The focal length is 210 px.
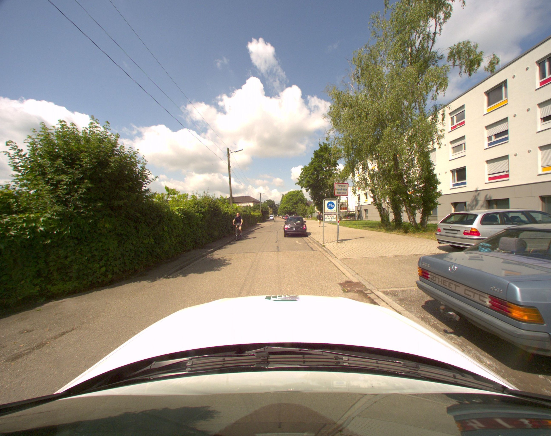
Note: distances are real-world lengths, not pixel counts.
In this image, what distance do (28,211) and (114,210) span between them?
140 centimetres

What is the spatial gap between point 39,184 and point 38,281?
1880 mm

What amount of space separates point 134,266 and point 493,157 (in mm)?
24551

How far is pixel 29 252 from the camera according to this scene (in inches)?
153

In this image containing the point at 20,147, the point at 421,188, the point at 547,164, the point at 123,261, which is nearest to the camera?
the point at 20,147

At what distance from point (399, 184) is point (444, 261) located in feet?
35.6

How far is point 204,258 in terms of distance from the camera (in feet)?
25.4

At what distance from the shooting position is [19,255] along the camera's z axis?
3.79 meters

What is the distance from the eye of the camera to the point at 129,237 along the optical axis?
558 cm

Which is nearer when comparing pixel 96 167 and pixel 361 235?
pixel 96 167

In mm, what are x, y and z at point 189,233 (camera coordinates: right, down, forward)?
(-4172, 775, 9613)

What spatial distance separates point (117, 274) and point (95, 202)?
1784 millimetres

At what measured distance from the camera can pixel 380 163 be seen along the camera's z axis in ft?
35.5

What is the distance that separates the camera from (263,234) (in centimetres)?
1778

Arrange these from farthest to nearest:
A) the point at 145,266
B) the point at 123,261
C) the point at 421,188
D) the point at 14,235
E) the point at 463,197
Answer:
the point at 463,197, the point at 421,188, the point at 145,266, the point at 123,261, the point at 14,235

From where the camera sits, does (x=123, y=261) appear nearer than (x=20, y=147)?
No

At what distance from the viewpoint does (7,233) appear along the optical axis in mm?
3648

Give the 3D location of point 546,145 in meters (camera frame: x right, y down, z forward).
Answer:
(17.39, -4.55, 13.42)

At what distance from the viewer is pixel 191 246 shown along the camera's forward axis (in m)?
9.46

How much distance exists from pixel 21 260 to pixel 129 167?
2.57m

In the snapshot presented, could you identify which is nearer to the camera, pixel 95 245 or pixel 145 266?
pixel 95 245

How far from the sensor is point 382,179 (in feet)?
40.1

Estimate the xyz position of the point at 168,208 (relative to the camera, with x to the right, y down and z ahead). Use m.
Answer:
(-4.00, -0.31, 7.47)
